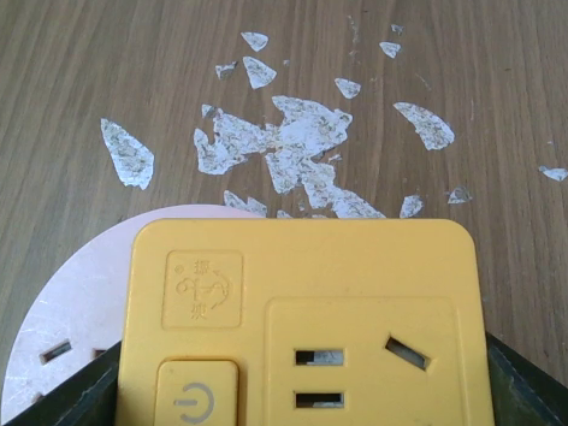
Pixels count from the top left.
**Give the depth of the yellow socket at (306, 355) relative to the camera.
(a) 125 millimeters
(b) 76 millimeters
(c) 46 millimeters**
(b) 76 millimeters

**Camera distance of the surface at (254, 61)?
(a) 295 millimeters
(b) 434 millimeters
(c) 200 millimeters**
(c) 200 millimeters

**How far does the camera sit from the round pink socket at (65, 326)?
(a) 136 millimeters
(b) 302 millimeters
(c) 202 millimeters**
(a) 136 millimeters

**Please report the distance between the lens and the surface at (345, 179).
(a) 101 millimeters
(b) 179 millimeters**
(b) 179 millimeters

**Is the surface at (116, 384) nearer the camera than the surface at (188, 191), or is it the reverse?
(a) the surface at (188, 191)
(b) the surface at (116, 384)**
(b) the surface at (116, 384)

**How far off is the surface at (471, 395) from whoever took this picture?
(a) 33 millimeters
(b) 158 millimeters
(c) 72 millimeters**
(c) 72 millimeters

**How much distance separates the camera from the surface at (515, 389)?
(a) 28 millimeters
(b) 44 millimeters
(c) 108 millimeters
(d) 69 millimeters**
(d) 69 millimeters

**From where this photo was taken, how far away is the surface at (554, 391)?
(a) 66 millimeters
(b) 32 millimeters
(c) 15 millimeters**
(a) 66 millimeters

